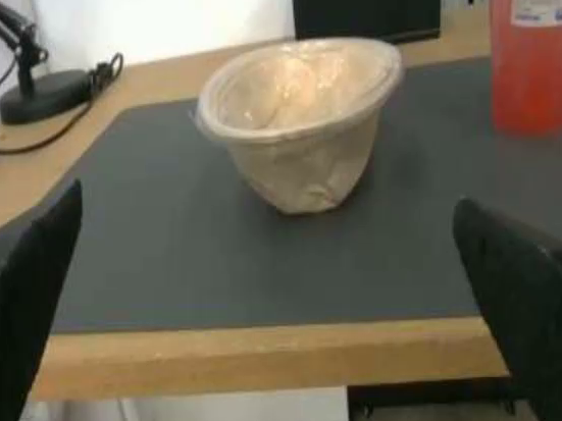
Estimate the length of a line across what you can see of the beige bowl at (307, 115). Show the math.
Actual size ≈ 13.6 cm
Opposite edges: (212, 76), (372, 143)
Size in pixels = √((372 - 212)² + (143 - 76)²) = 173 px
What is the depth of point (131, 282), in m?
0.349
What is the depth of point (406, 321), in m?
0.269
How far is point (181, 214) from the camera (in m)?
0.412
